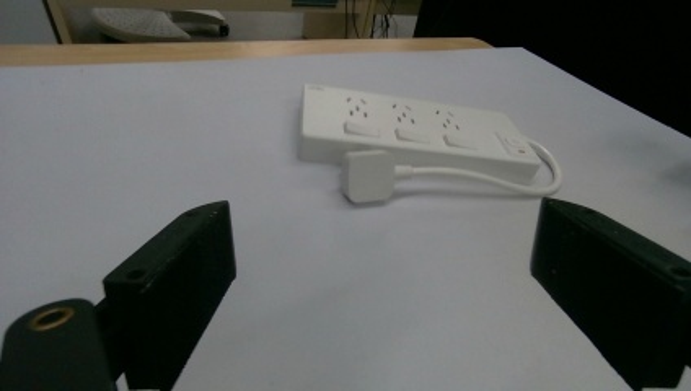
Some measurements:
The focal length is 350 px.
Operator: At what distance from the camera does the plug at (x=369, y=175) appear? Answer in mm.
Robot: 249
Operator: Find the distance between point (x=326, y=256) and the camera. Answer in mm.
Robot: 218
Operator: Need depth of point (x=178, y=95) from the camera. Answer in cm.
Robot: 31.9
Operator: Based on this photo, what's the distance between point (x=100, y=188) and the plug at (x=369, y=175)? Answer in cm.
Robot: 17.5
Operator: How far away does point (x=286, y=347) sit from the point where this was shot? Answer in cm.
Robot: 17.2
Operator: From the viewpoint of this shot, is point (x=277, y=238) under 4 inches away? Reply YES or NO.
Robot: NO
